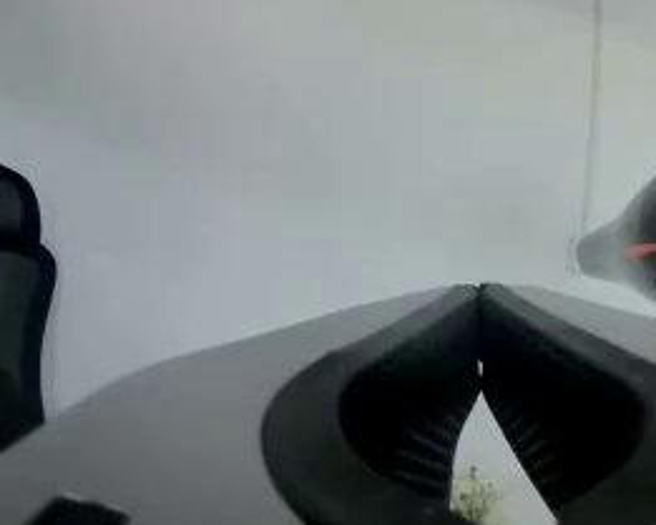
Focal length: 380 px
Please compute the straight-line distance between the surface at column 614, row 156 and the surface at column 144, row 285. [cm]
about 122.6 cm

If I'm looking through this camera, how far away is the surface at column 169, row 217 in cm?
about 94.1 cm

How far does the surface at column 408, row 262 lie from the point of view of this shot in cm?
about 87.9 cm

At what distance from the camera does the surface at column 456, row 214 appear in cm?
about 85.9 cm

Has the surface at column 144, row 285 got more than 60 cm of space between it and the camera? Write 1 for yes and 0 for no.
1

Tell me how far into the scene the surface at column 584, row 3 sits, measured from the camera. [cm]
about 76.1 cm

